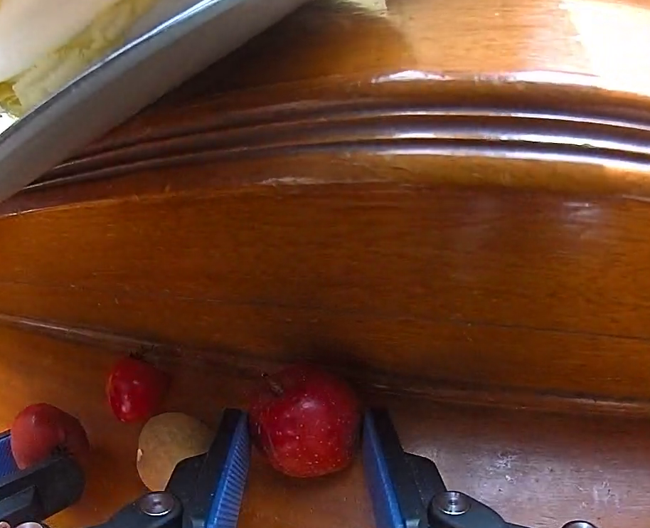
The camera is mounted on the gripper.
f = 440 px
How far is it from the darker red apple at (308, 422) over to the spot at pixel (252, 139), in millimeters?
68 millimeters
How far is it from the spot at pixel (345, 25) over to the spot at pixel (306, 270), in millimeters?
56 millimeters
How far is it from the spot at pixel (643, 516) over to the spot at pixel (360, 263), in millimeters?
111 millimeters
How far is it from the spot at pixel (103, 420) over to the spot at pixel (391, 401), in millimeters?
115 millimeters
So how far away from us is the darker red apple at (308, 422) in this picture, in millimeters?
104 millimeters
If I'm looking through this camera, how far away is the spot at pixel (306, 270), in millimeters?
95 millimeters
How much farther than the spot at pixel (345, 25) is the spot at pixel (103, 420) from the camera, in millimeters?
66 millimeters
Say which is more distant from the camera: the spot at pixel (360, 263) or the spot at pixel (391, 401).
the spot at pixel (391, 401)
